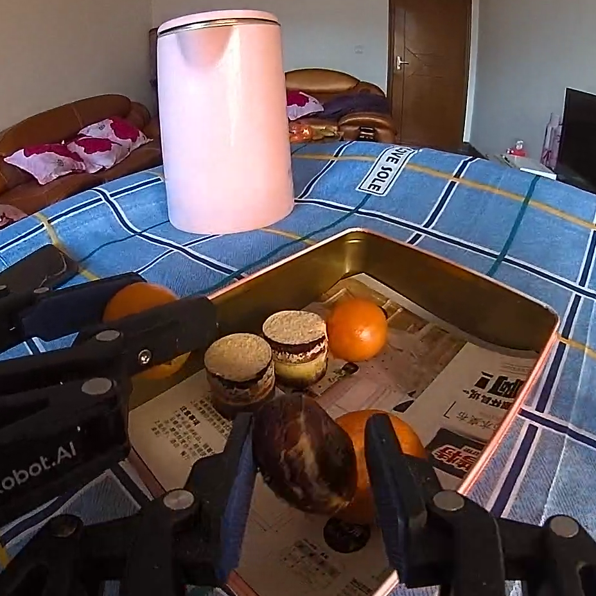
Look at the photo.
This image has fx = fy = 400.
Which would hide a larger part of the camera image when carried close to the lens, the dark brown fruit at x=302, y=453 or the tall pink kettle? The tall pink kettle
If a horizontal line sweeps down the photo from its top edge, which would it touch first, the dark brown fruit at x=302, y=453 or the tall pink kettle? The tall pink kettle
Suppose you skip the tall pink kettle except when it is nearer the camera than the dark brown fruit at x=302, y=453. Do you skip the tall pink kettle? Yes
Would recording the width of the dark brown fruit at x=302, y=453 in place of the width of the tall pink kettle overestimate or underestimate the true width of the tall pink kettle? Underestimate
